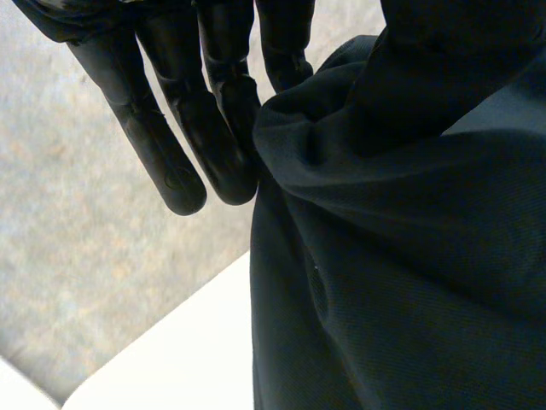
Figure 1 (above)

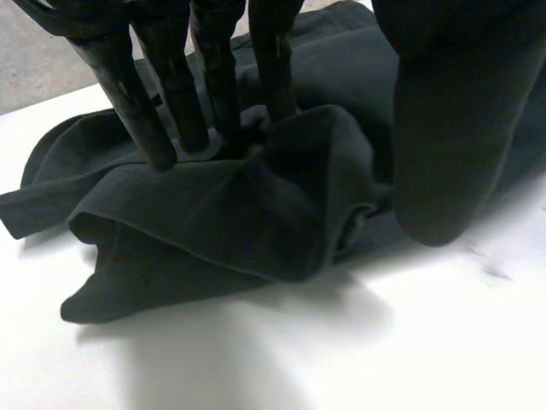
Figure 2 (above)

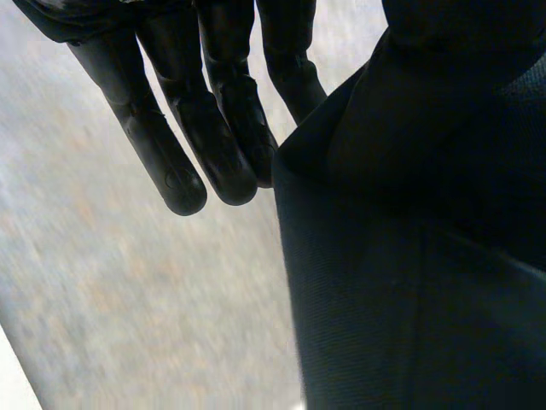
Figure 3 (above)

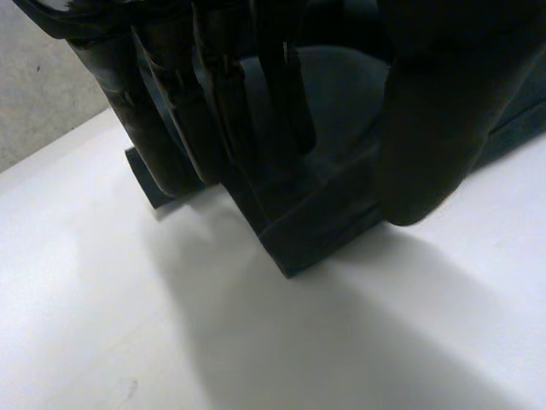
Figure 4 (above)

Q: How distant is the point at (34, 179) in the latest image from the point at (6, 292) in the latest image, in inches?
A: That's roughly 10.1 inches.
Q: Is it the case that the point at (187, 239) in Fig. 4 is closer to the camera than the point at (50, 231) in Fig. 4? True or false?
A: true
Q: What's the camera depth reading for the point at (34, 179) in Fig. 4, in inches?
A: It's 16.3 inches away.
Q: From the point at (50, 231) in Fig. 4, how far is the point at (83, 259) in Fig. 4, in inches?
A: It's about 3.0 inches.
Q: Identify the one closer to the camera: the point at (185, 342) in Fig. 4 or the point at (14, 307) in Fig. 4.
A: The point at (185, 342) in Fig. 4, I think.
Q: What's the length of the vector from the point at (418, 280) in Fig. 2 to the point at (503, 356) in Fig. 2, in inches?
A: 2.6 inches
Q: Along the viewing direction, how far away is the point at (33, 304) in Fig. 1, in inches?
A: I'd estimate 25.5 inches.
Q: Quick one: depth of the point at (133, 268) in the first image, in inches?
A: Maybe 28.0 inches.
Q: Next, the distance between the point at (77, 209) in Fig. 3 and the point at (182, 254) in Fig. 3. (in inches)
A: About 9.1 inches apart.
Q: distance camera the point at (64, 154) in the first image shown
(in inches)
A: About 25.0 inches from the camera.
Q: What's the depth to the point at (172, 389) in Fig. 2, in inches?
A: 8.4 inches or so.
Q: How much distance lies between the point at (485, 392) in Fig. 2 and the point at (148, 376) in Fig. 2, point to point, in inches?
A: Somewhere around 8.1 inches.
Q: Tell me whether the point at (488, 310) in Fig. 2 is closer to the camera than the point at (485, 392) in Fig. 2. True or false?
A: false
